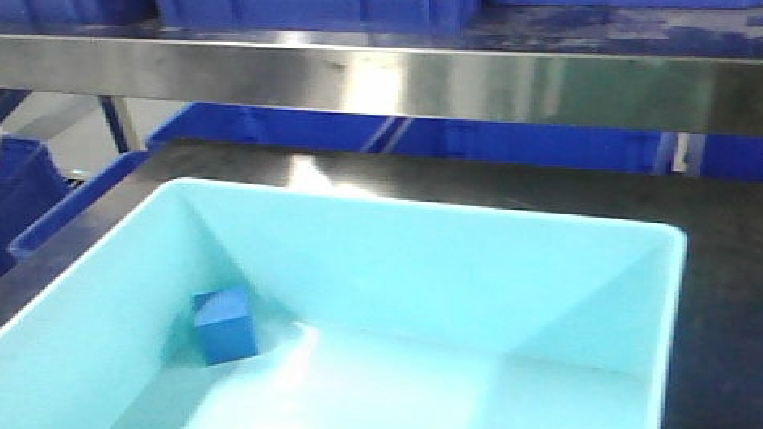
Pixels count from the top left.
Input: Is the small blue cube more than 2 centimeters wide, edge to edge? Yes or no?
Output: Yes.
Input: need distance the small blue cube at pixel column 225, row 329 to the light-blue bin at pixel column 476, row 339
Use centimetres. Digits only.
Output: 15.9
